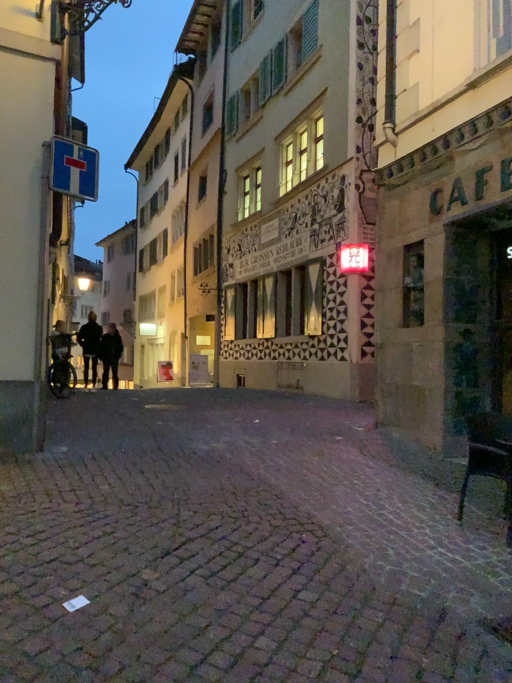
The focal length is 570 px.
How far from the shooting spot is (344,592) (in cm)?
297

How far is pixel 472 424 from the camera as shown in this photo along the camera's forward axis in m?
4.07

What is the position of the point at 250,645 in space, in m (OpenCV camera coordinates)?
(-0.02, 1.32, 2.41)

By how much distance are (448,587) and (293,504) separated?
1.46 m

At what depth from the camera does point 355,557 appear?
3428mm

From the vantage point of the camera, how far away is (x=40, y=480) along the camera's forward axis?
4.41 meters

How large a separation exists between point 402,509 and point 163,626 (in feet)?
7.83

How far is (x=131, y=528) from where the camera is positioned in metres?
3.57

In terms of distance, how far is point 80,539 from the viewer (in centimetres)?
331

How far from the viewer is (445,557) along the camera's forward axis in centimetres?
350

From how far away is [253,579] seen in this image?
303 centimetres

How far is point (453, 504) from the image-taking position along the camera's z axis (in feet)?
14.6

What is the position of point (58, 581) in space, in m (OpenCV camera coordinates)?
(-0.96, 1.21, 2.77)

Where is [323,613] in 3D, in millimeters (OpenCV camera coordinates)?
(326, 1346, 2730)
